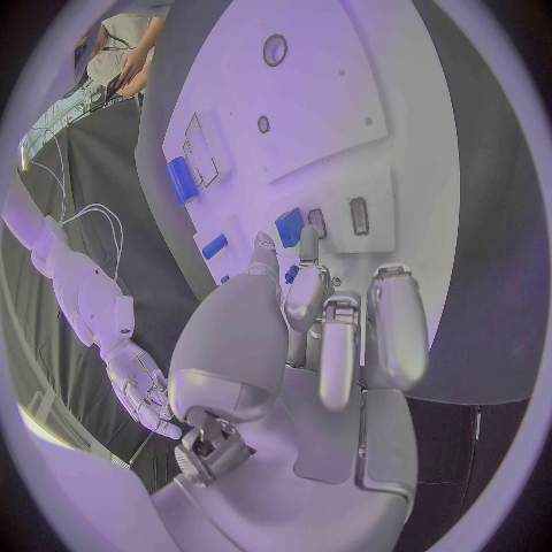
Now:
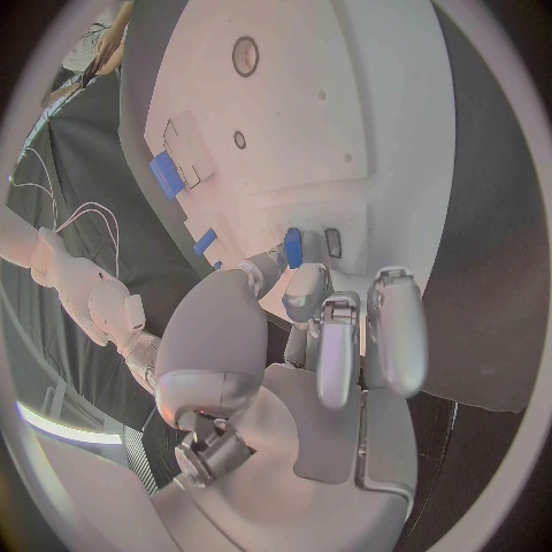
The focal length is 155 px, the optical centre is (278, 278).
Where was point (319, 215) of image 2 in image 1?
[343, 187]
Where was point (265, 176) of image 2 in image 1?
[287, 156]
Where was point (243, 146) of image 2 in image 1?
[266, 130]
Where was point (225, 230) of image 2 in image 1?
[237, 233]
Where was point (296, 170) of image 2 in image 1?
[319, 143]
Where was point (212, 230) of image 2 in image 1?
[222, 235]
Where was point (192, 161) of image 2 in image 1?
[212, 153]
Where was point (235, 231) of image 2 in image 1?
[247, 235]
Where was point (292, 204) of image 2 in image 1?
[314, 183]
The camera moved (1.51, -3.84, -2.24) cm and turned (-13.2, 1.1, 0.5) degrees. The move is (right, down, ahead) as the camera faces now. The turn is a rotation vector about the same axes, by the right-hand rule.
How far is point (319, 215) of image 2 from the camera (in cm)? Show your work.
Same point in image 1: (343, 187)
Lens distortion: too large to triangulate
Depth by eye ≈ 10.9 cm
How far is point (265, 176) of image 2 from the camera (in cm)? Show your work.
Same point in image 1: (287, 156)
Lens distortion: too large to triangulate
Depth by eye ≈ 11.4 cm
